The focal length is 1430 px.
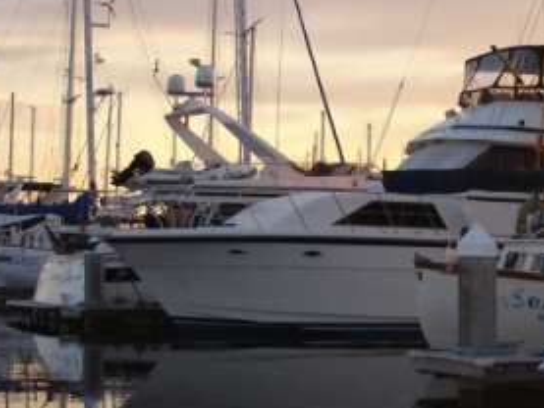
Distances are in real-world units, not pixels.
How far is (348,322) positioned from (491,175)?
4567mm

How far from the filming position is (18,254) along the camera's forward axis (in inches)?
1941

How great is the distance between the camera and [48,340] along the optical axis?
30851mm

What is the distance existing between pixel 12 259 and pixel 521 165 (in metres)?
23.8

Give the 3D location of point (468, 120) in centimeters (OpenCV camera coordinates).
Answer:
(421, -180, 3054)

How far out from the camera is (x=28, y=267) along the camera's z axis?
4905 centimetres

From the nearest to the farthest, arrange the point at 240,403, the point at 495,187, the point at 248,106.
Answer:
1. the point at 240,403
2. the point at 495,187
3. the point at 248,106

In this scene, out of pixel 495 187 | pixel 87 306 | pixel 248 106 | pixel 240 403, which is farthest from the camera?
pixel 248 106

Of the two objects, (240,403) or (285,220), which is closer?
(240,403)

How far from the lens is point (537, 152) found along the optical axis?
2794cm

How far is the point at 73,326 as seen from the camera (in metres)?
32.9

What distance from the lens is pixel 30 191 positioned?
2578 inches

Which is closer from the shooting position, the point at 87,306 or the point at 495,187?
the point at 495,187

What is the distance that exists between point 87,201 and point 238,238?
20414 millimetres

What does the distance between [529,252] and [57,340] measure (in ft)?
40.9

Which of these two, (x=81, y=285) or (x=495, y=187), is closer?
(x=495, y=187)

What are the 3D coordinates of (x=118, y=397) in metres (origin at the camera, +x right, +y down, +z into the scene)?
(-2.08, 2.64, 19.69)

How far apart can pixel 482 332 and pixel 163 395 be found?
4.48 m

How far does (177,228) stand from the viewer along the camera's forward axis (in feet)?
100

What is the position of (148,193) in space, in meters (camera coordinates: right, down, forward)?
(-2.94, -0.26, 34.52)

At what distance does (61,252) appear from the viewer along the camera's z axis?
128ft

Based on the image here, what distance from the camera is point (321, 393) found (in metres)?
20.0

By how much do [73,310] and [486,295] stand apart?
49.6 ft
